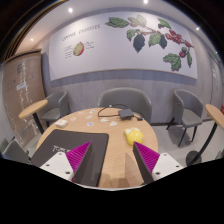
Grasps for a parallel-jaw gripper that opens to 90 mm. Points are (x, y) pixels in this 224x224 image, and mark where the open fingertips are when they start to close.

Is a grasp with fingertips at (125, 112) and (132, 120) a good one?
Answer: Yes

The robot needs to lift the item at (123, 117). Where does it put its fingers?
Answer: [[118, 120], [135, 118]]

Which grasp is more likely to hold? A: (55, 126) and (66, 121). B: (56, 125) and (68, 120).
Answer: A

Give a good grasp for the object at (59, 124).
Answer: [[55, 125], [68, 122]]

